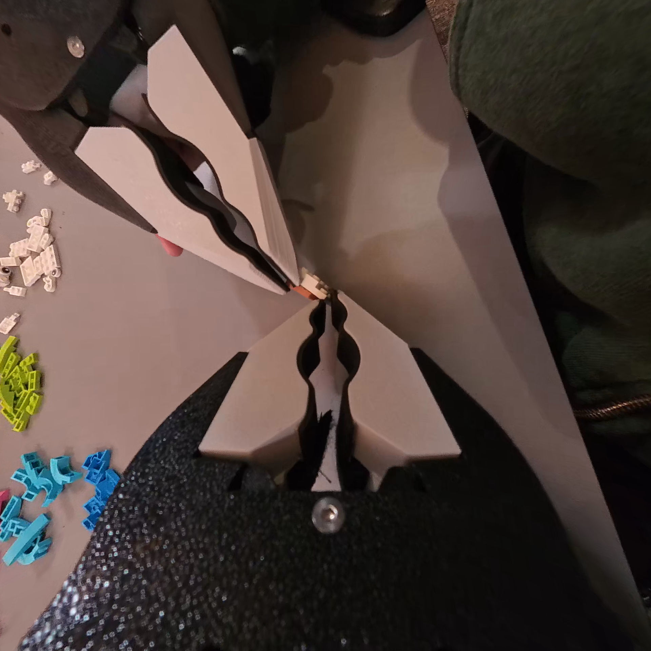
- Give me the depth of the surface at x=565, y=169. [mm]
- It's roughly 95mm from the lens.
- What's the depth of the surface at x=297, y=504 in this frame? [mm]
- 51mm from the camera.
- What's the straight distance from the surface at x=537, y=18 over to the surface at x=500, y=222? [mm]
- Roughly 77mm.
- distance from camera to the surface at x=162, y=448? [mm]
- 64mm from the camera.
- Which is farther away in this picture, the surface at x=537, y=18 or the surface at x=500, y=222?
- That's the surface at x=500, y=222.
